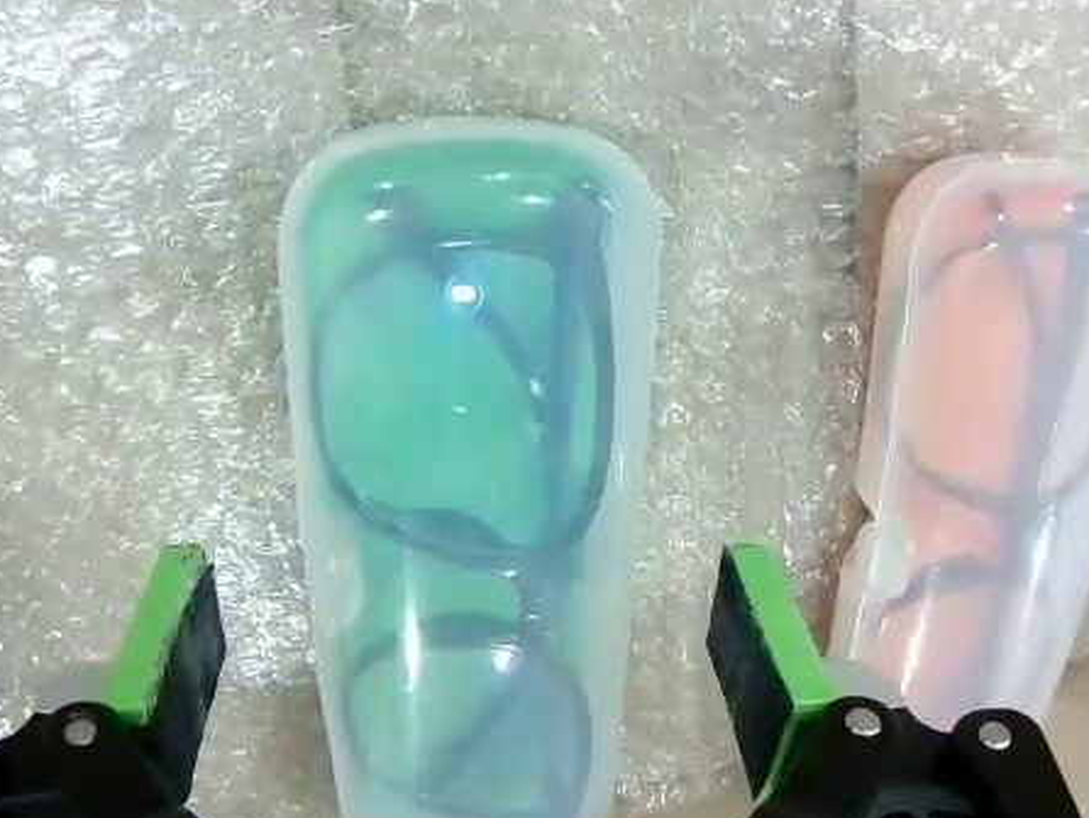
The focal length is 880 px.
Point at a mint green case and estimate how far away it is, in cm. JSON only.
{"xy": [467, 470], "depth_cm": 14.3}
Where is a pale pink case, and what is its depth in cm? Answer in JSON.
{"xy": [1007, 423], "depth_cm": 15.3}
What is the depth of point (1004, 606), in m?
0.167
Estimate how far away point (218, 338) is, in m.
0.156
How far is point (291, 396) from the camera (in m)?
0.146
